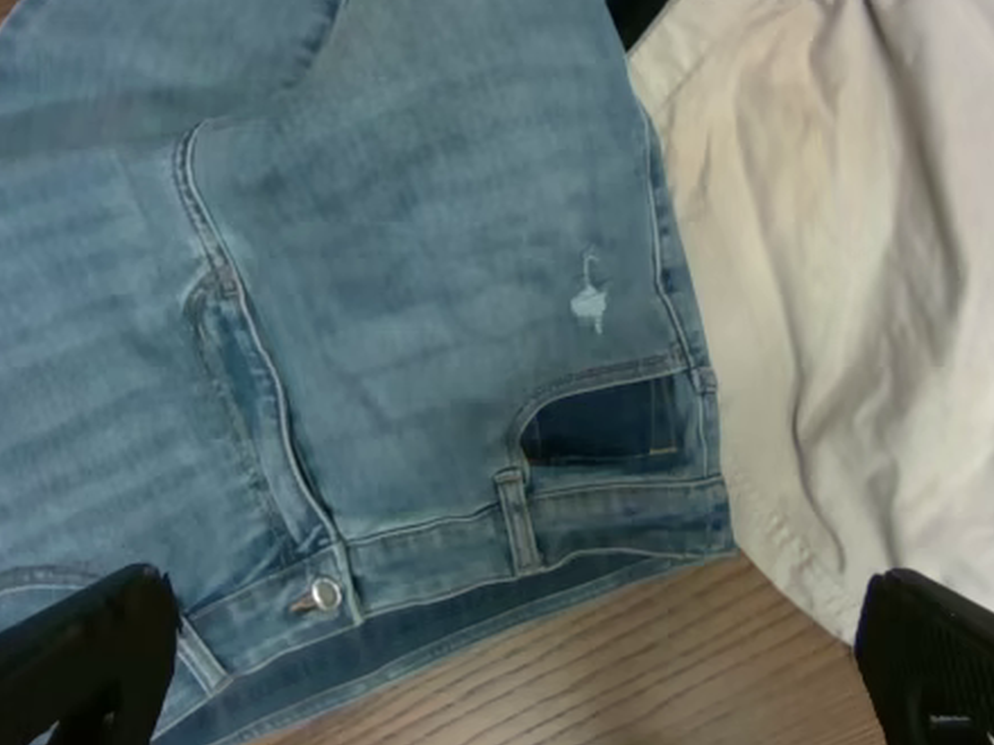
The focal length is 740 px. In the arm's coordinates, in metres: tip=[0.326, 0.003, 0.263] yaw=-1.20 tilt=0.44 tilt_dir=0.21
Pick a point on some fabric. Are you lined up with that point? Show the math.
Fabric: pixel (963, 223)
Going straight down, the gripper lands at: (477, 410)
Offset right in the picture ≈ 0.213 m
Offset up in the picture ≈ 0.088 m
Picture right, in the arm's axes = (cos(yaw), sin(yaw)) = (cos(-1.20), sin(-1.20)) = (0.362, -0.932)
Picture up, in the arm's axes = (-sin(yaw), cos(yaw)) = (0.932, 0.362)
Move = offset right × picture right + offset up × picture up = 0.213 × (0.362, -0.932) + 0.088 × (0.932, 0.362) = (0.159, -0.167) m
New position = tip + move = (0.326, 0.003) + (0.159, -0.167) = (0.485, -0.164) m
Length of the move = √(0.159² + (-0.167)²) = 0.231 m
Lined up (within 0.02 m)? 0.231 ≥ 0.02, so no
